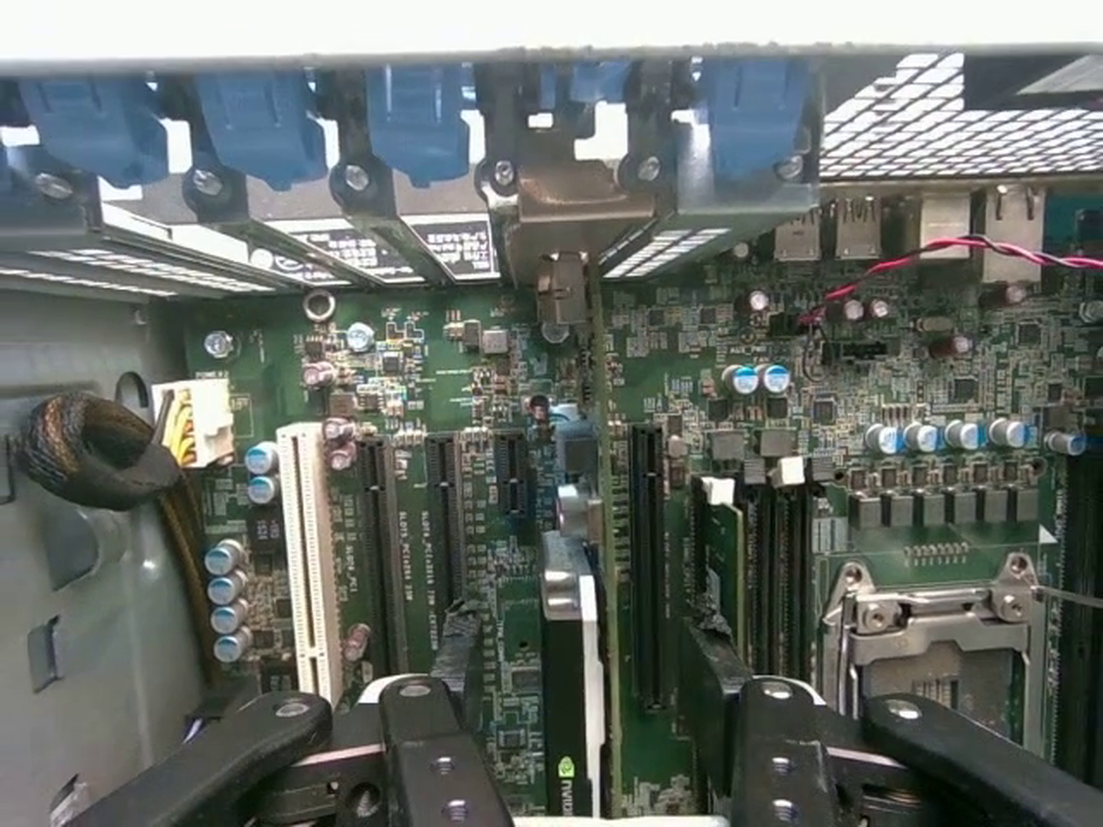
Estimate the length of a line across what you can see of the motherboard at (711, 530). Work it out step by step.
True size ≈ 27.4 cm
Endpoints: (210, 573), (1074, 500)
Size in the image = √((1074 - 210)² + (573 - 500)²) = 867 px
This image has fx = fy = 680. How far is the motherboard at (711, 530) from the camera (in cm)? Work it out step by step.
Distance from the camera = focal length · true size / size in the image = 680 · 27.4 / 867 = 21.5 cm
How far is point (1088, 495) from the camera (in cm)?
21.7
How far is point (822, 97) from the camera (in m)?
0.10
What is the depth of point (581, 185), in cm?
9.6
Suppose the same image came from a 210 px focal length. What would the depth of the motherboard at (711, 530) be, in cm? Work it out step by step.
Distance from the camera = focal length · true size / size in the image = 210 · 27.4 / 867 = 6.6 cm
